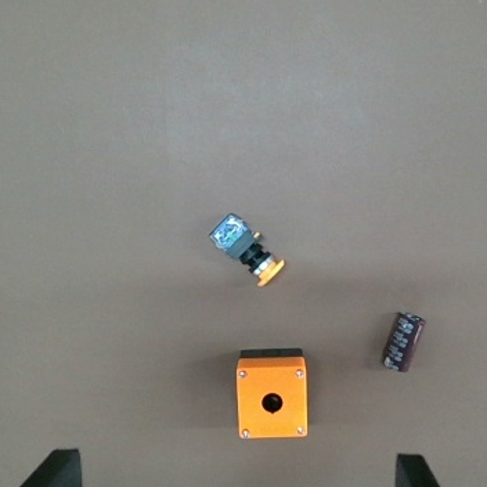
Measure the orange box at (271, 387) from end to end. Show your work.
Physical size ≈ 9.4 cm
Edges: (270, 349), (273, 436)
Apparent size = √((273 - 270)² + (436 - 349)²) = 87 px
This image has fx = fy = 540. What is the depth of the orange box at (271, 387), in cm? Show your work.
Distance = focal length · physical size / apparent size = 540 · 9.4 / 87 = 58.3 cm
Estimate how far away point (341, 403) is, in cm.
62.4
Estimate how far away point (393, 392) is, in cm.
62.2
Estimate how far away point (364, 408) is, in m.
0.626
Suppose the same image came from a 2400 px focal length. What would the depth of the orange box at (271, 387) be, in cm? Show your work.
Distance = focal length · physical size / apparent size = 2400 · 9.4 / 87 = 259.3 cm
